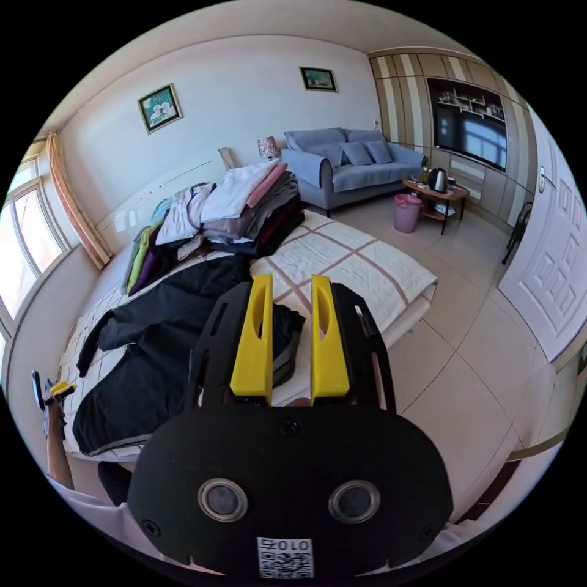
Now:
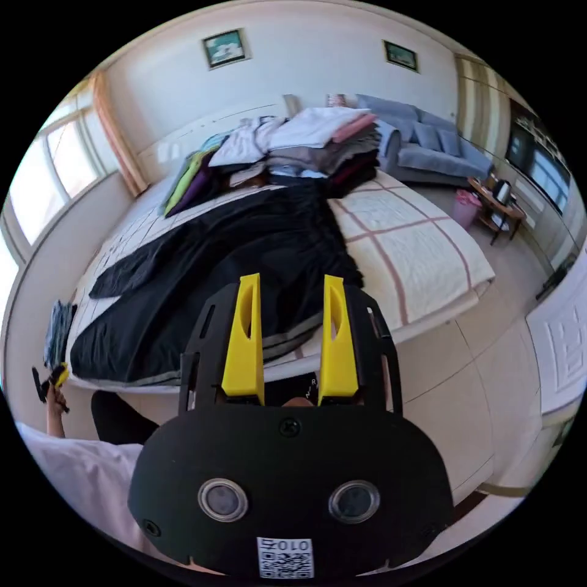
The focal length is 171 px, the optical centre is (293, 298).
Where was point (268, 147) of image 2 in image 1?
[200, 220]
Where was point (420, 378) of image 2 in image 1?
[405, 386]
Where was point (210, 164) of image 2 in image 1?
[157, 243]
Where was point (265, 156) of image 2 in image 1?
[200, 230]
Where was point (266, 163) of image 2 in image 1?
[203, 235]
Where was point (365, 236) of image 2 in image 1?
[291, 292]
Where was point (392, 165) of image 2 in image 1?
[328, 194]
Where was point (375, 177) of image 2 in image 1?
[304, 221]
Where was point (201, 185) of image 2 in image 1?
[152, 264]
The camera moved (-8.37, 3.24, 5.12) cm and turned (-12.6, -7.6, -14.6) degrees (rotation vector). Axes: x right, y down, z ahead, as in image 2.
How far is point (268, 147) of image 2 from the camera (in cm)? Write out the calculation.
In image 1: (200, 220)
Lens distortion: too large to triangulate
Depth ≈ 40.4 cm
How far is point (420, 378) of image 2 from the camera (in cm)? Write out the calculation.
In image 1: (405, 386)
Lens distortion: too large to triangulate
Depth ≈ 64.6 cm
